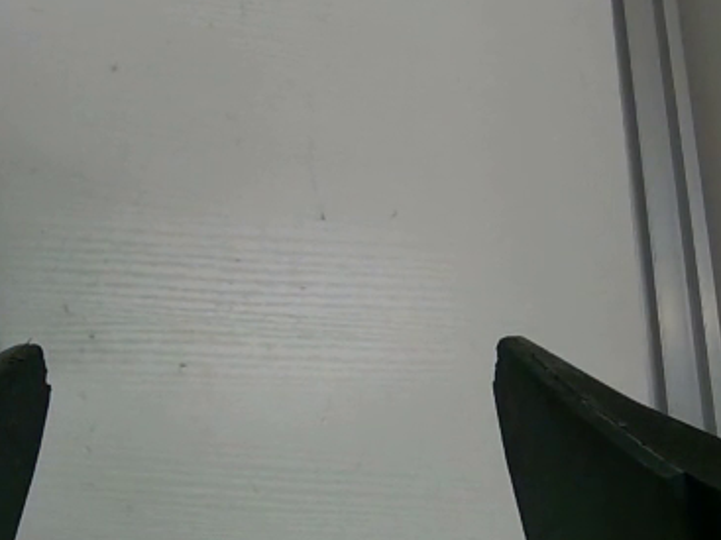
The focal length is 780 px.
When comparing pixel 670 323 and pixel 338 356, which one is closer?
pixel 338 356

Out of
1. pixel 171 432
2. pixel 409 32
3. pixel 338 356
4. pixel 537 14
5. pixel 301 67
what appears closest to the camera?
pixel 171 432

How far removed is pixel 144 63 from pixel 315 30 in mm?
92

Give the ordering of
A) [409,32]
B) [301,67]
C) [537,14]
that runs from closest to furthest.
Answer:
[301,67] < [409,32] < [537,14]

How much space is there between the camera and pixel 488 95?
428 mm

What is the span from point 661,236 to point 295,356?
22.8cm

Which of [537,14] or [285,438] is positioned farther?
[537,14]

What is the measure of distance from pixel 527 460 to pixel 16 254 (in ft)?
0.883

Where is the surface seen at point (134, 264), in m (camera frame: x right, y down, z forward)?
(-0.102, -0.003, 0.344)

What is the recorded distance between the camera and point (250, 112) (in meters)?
0.380

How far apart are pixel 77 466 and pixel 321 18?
25.2cm

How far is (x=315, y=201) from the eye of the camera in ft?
1.246

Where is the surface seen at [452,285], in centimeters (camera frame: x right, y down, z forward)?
(4.5, 0.8, 39.2)

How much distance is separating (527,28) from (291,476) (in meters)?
0.281

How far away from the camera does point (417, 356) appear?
1.234 ft

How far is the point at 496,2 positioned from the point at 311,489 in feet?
0.940

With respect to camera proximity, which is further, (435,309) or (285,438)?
(435,309)

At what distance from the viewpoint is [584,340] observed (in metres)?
0.408

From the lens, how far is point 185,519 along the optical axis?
32.4 centimetres

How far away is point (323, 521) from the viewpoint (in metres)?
0.342

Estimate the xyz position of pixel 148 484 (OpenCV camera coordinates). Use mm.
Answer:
(-90, 90, 323)

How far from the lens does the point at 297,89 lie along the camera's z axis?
15.43 inches

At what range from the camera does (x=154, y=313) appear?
0.341 m
